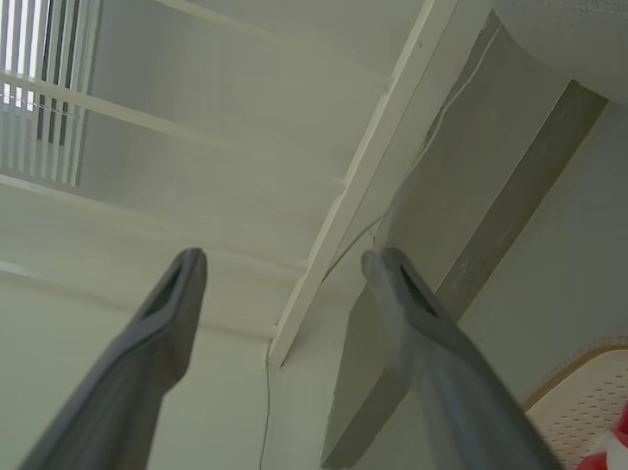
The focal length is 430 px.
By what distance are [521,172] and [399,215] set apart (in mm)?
338

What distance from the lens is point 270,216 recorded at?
104.4 centimetres

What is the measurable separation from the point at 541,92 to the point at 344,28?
0.43 meters

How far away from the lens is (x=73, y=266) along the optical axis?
0.87m

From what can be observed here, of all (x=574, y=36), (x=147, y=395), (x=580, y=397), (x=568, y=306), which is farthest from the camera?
(x=568, y=306)

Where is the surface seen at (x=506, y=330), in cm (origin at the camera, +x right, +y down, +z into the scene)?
(29.4, 14.6, 67.0)

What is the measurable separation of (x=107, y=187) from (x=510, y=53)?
87.7 centimetres

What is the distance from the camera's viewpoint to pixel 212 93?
90.9 cm

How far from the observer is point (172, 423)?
33.93 inches

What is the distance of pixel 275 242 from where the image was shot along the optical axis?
42.32 inches

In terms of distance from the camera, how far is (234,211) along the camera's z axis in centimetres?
102.8

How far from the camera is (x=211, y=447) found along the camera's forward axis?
2.893ft

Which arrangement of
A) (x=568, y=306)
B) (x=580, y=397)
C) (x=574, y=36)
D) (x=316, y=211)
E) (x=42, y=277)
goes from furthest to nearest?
(x=316, y=211), (x=42, y=277), (x=568, y=306), (x=580, y=397), (x=574, y=36)

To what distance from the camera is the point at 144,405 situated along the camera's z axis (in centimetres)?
7.2

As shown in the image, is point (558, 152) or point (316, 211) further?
point (316, 211)

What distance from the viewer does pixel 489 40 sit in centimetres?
79.9

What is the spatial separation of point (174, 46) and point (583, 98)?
0.74 meters

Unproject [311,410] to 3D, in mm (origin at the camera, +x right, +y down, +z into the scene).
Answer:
(-5, 406, 986)

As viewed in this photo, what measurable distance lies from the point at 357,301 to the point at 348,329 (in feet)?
0.23

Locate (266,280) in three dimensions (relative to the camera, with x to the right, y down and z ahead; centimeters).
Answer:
(-11.2, 10.9, 101.1)

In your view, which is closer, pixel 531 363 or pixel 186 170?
pixel 531 363

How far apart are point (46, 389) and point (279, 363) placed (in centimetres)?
49.1

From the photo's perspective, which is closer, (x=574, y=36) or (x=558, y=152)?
(x=574, y=36)
